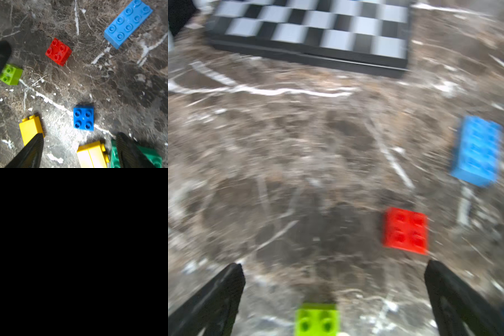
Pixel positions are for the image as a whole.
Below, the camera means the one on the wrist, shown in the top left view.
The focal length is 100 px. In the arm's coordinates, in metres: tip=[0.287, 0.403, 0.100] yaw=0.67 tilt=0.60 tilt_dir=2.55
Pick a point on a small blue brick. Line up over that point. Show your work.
Small blue brick: pixel (83, 117)
Spot straight below the gripper: (87, 119)
Error right in the image ≈ -0.007 m
Error up in the image ≈ 0.001 m
Image right, in the arm's axes = (cos(yaw), sin(yaw)) = (cos(0.67), sin(0.67)) = (0.784, 0.621)
Image up, in the arm's axes = (-sin(yaw), cos(yaw)) = (-0.621, 0.784)
Move = error right * image right + error up * image up = -0.007 * (0.784, 0.621) + 0.001 * (-0.621, 0.784) = (-0.006, -0.004) m
Target = tip + move = (0.287, 0.403) + (-0.006, -0.004) = (0.281, 0.399) m
Length of the move = sqrt((-0.006)^2 + (-0.004)^2) = 0.007 m
Lined up before moving (within 0.02 m)? 0.007 < 0.02, so yes
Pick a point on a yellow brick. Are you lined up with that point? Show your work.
Yellow brick: pixel (91, 154)
Spot straight below the gripper: (87, 119)
Error right in the image ≈ 0.006 m
Error up in the image ≈ -0.051 m
Image right, in the arm's axes = (cos(yaw), sin(yaw)) = (cos(0.67), sin(0.67)) = (0.784, 0.621)
Image up, in the arm's axes = (-sin(yaw), cos(yaw)) = (-0.621, 0.784)
Move = error right * image right + error up * image up = 0.006 * (0.784, 0.621) + (-0.051) * (-0.621, 0.784) = (0.036, -0.036) m
Target = tip + move = (0.287, 0.403) + (0.036, -0.036) = (0.323, 0.367) m
Length of the move = sqrt(0.036^2 + (-0.036)^2) = 0.051 m
Lined up (within 0.02 m)? 0.051 >= 0.02, so no
